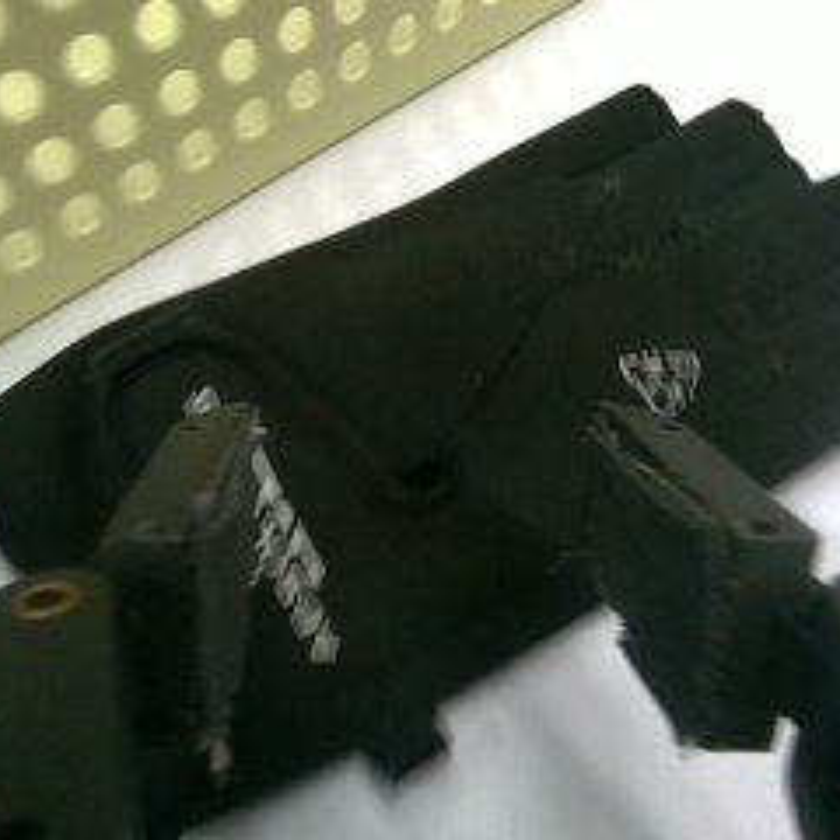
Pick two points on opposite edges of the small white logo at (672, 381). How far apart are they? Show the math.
True size: about 1.3 cm
Edges: (628, 381), (698, 381)
Size in pixels = 698 - 628 = 70 px
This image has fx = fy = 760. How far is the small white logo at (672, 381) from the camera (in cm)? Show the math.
Depth = focal length * true size / size in pixels = 760 * 1.3 / 70 = 14.1 cm
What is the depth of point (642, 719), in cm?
12.4
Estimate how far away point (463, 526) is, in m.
0.12
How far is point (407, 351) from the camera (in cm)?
14.6
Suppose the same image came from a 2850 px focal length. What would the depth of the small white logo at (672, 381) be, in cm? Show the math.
Depth = focal length * true size / size in pixels = 2850 * 1.3 / 70 = 52.9 cm
